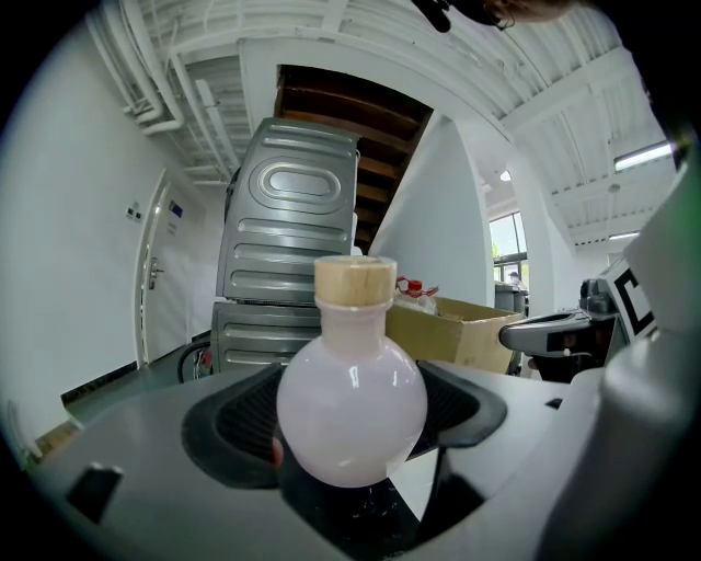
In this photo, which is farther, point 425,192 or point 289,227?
point 425,192

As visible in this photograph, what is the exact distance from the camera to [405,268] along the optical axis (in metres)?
1.57

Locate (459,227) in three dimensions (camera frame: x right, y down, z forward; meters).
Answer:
(0.744, -0.375, 0.982)

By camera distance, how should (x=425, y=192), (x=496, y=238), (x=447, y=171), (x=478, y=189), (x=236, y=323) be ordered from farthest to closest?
(x=496, y=238)
(x=425, y=192)
(x=447, y=171)
(x=478, y=189)
(x=236, y=323)

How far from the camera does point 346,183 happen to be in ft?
2.04

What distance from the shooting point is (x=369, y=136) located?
115.0 centimetres

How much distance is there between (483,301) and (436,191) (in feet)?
3.13

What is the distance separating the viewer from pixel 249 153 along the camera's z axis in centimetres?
50.4

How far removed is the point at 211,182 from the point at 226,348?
247.5 cm

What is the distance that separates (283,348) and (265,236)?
393mm

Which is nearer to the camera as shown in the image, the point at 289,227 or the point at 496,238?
the point at 289,227

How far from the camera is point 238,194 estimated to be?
49.4cm

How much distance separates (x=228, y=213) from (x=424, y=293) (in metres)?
0.82

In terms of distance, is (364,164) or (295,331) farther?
(364,164)

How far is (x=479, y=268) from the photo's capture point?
842 millimetres

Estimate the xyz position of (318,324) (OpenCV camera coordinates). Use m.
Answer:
(-0.113, 0.150, 0.564)

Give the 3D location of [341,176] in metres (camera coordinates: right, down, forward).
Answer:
(-0.038, -0.434, 0.614)

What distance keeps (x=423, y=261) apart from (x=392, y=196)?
0.80m

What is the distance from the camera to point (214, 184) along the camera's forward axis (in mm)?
1704

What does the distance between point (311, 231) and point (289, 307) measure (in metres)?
0.28

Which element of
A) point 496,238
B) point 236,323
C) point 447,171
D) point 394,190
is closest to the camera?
point 236,323

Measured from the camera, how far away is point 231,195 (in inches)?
19.92

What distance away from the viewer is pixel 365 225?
1.96 meters
